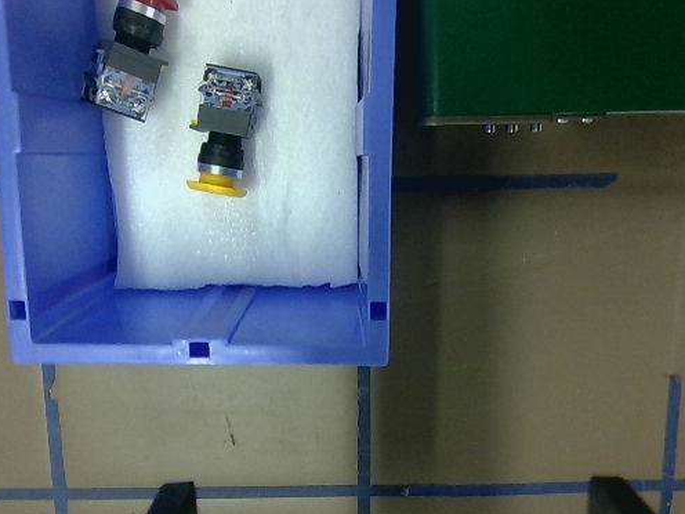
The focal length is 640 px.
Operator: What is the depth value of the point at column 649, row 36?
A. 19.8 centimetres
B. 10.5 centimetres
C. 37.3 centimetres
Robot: C. 37.3 centimetres
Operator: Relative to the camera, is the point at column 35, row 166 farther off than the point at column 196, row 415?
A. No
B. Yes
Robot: A. No
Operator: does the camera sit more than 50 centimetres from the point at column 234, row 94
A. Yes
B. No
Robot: B. No
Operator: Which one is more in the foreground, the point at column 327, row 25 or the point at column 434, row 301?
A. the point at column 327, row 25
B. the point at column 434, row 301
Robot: A. the point at column 327, row 25
